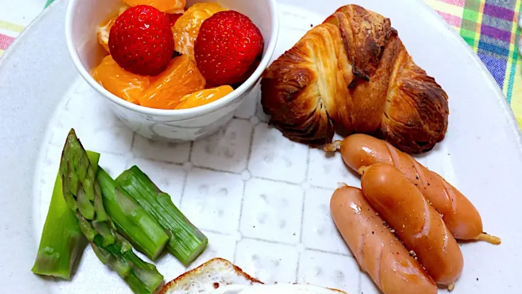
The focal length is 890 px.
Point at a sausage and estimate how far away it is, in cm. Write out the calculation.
Pixel: (422, 178)
Edges: (348, 136), (499, 240)
Size in the image = √((499 - 348)² + (240 - 136)²) = 183 px
Real size ≈ 7.9 cm
Depth = focal length × real size / size in the image = 890 × 7.9 / 183 = 38.4 cm
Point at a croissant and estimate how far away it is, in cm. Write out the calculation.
Pixel: (354, 86)
Edges: (266, 68), (447, 106)
Size in the image = √((447 - 266)² + (106 - 68)²) = 185 px
Real size ≈ 8.4 cm
Depth = focal length × real size / size in the image = 890 × 8.4 / 185 = 40.4 cm
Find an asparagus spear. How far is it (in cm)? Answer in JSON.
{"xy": [100, 220], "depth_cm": 38.3}
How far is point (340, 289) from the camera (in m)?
0.382
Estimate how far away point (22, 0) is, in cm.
47.2
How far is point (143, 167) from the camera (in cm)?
40.9
